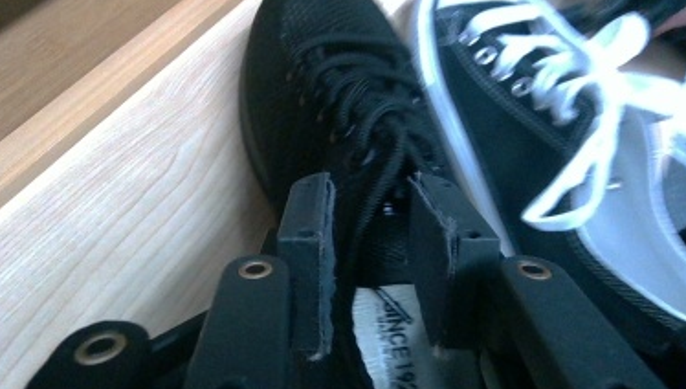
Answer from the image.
Prompt: Depth check: is the point at (442,322) in front of the point at (598,279) from the camera's point of view?
Response: yep

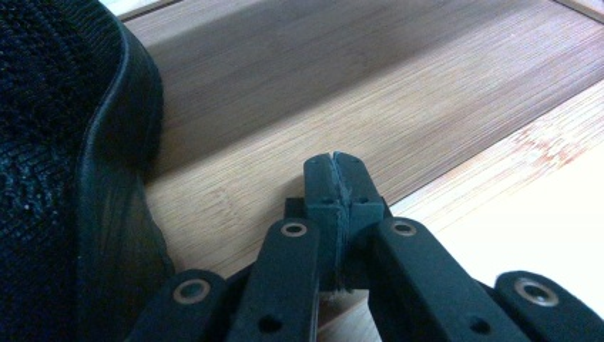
Prompt: Depth check: is the point at (339,91) in front of the point at (450,154) from the camera's point of view?
Response: nope

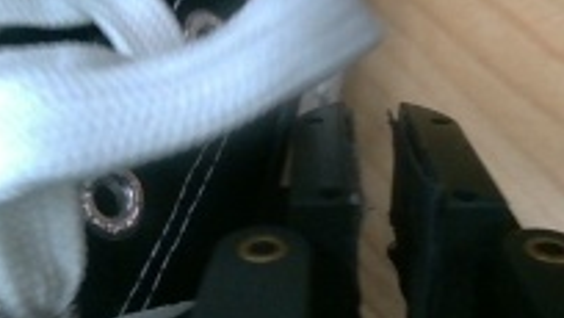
Prompt: Depth check: is the point at (294,302) in front of the point at (153,225) from the camera's point of view?
Response: yep

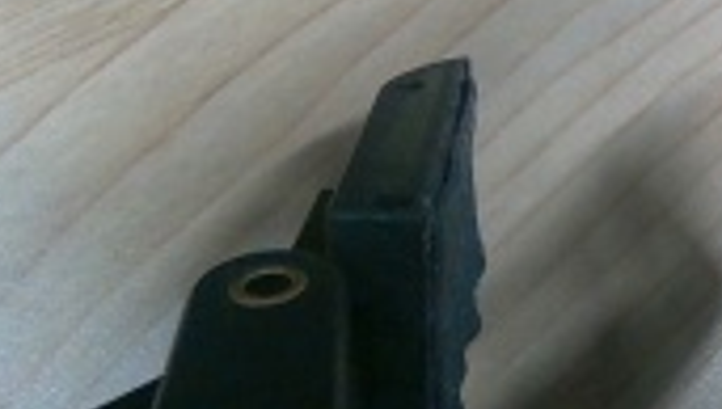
Prompt: Depth check: is the point at (407,200) in front of the point at (605,6) from the camera's point of view?
Response: yep

